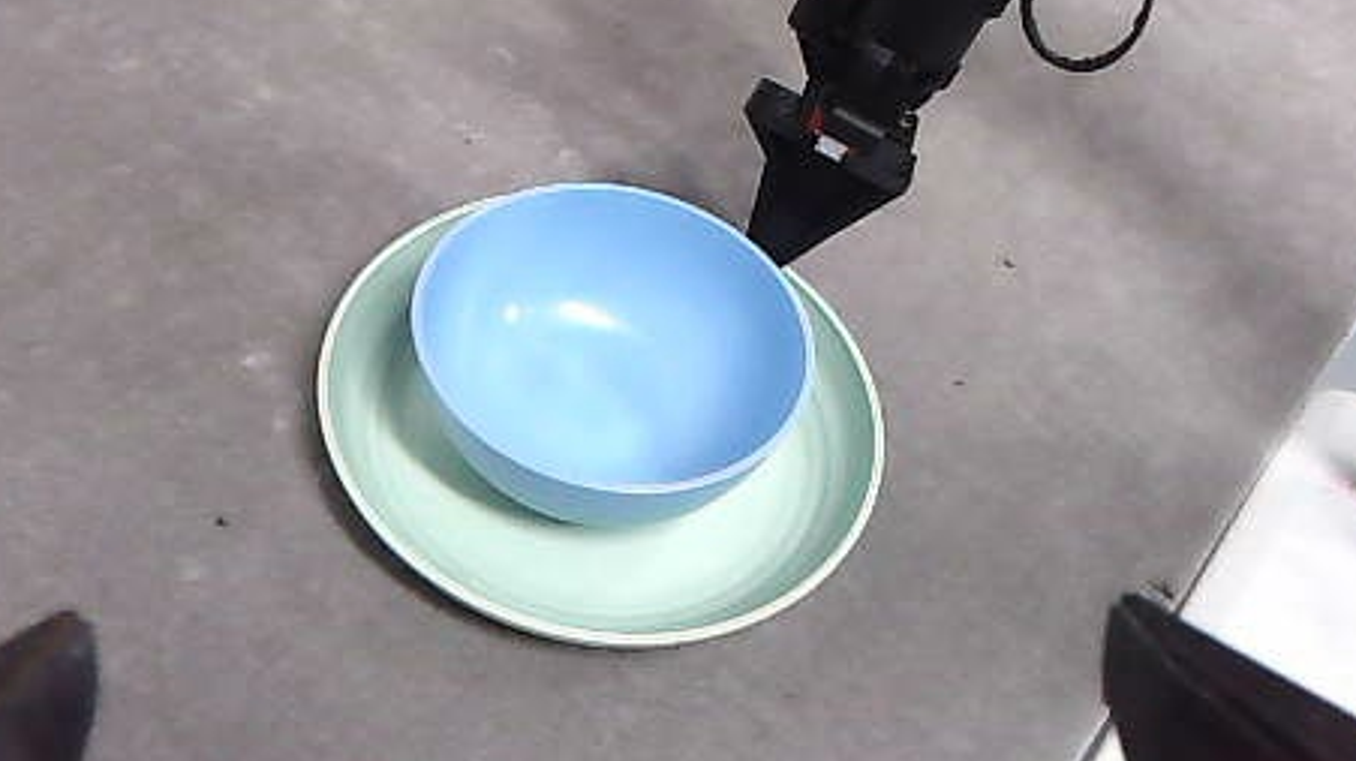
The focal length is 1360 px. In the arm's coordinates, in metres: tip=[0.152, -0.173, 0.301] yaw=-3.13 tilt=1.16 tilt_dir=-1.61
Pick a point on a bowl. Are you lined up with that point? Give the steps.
Bowl: at (602, 347)
Spot straight below the gripper: below the image
Gap right in the image ≈ 0.029 m
Gap up in the image ≈ 0.297 m
Image right, in the arm's axes = (cos(yaw), sin(yaw)) = (cos(-3.13), sin(-3.13)) = (-1.000, -0.012)
Image up, in the arm's axes = (-sin(yaw), cos(yaw)) = (0.012, -1.000)
Move = gap right · image right + gap up · image up = 0.029 · (-1.000, -0.012) + 0.297 · (0.012, -1.000) = (-0.025, -0.297) m
Goal = tip + move = (0.152, -0.173) + (-0.025, -0.297) = (0.127, -0.470) m
Distance to move = √((-0.025)² + (-0.297)²) = 0.298 m
Lined up (within 0.02 m)? 0.298 ≥ 0.02, so no
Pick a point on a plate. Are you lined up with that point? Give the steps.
Plate: at (822, 491)
Spot straight below the gripper: below the image
Gap right in the image ≈ 0.109 m
Gap up in the image ≈ 0.239 m
Image right, in the arm's axes = (cos(yaw), sin(yaw)) = (cos(-3.13), sin(-3.13)) = (-1.000, -0.012)
Image up, in the arm's axes = (-sin(yaw), cos(yaw)) = (0.012, -1.000)
Move = gap right · image right + gap up · image up = 0.109 · (-1.000, -0.012) + 0.239 · (0.012, -1.000) = (-0.106, -0.240) m
Goal = tip + move = (0.152, -0.173) + (-0.106, -0.240) = (0.046, -0.413) m
Distance to move = √((-0.106)² + (-0.240)²) = 0.262 m
Lined up (within 0.02 m)? 0.262 ≥ 0.02, so no
